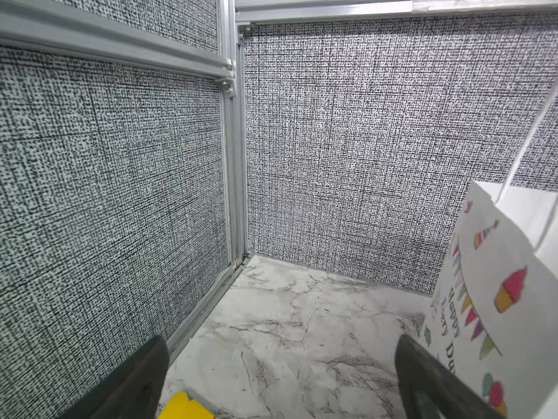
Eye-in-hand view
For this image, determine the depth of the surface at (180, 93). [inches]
15.1 inches.
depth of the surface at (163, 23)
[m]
0.334 metres.
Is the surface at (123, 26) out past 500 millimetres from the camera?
No.
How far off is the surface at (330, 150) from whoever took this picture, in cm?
49.2 centimetres.
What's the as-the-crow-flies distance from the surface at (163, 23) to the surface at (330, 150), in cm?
34.0 centimetres.
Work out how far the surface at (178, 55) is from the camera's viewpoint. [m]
0.334 metres.
